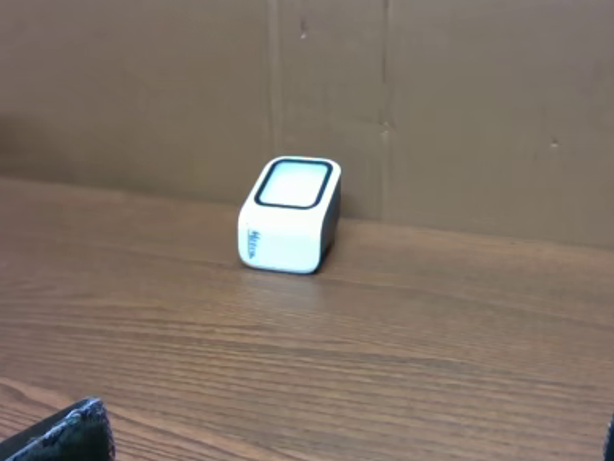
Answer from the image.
[request] which one closer to camera, point (90,176) or point (376,351)?
[reply] point (376,351)
[request] Does the photo show a brown cardboard wall?
[reply] yes
